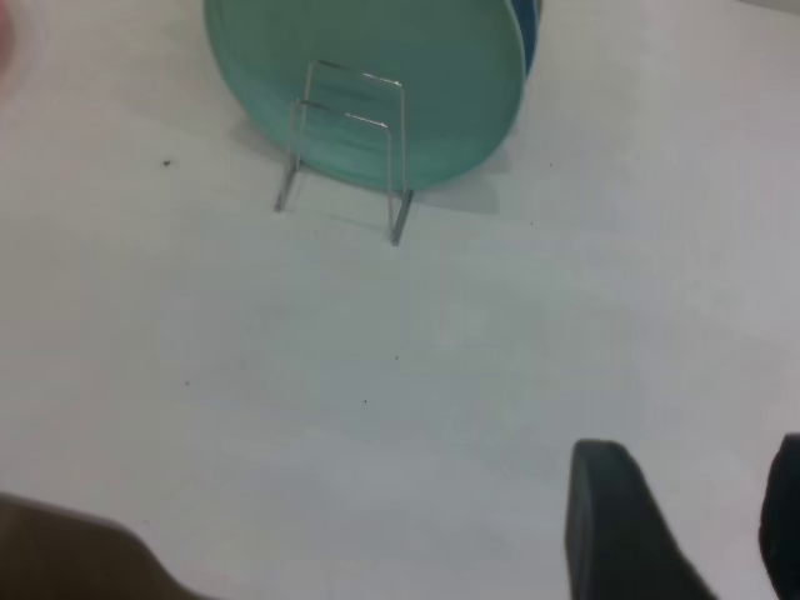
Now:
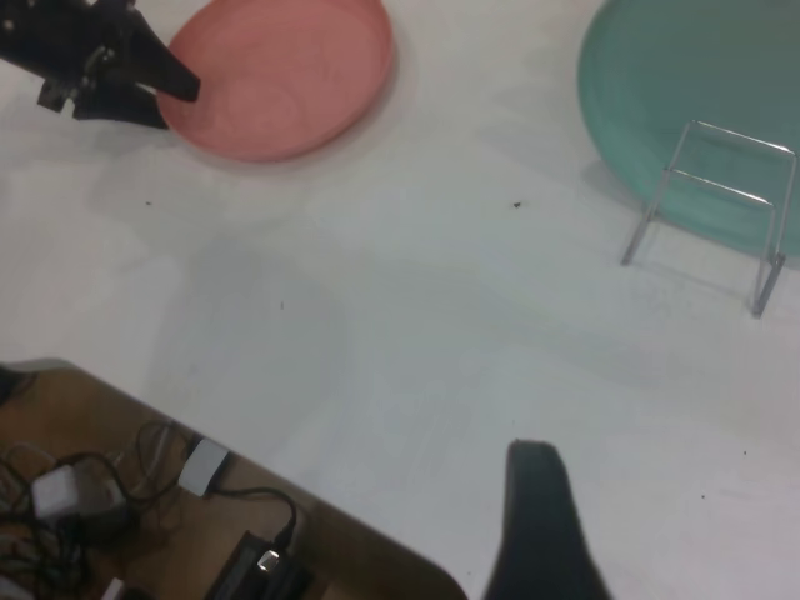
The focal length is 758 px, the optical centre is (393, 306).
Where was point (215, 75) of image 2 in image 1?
out of view
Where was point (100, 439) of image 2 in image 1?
out of view
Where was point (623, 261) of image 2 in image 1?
[275, 208]
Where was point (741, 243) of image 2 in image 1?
[375, 183]
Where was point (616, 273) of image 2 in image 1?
[271, 219]
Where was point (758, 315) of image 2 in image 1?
[395, 243]
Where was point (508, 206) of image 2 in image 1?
[157, 166]
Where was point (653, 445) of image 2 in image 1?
[319, 367]
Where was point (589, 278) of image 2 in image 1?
[246, 226]
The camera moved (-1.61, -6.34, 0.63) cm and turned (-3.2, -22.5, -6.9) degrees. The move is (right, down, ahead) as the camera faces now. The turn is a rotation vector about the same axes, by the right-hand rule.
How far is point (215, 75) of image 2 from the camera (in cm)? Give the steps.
Same point in image 1: out of view, so can't triangulate
Depth by eye: about 63.8 cm
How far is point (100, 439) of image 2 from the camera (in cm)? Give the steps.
Same point in image 1: out of view, so can't triangulate
Depth by eye: about 154.1 cm
